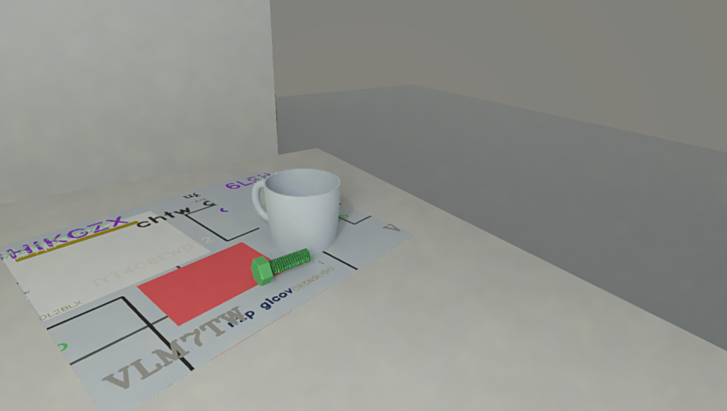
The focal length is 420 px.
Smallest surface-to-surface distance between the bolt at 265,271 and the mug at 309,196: 1cm
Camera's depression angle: 25 deg
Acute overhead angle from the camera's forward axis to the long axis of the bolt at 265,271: 51 deg
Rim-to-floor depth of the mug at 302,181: 7cm
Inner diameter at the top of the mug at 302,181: 8cm
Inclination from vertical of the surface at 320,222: 4 deg
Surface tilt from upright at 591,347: 90 deg
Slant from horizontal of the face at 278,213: 87 deg
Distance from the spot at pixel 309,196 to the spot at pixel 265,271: 9cm
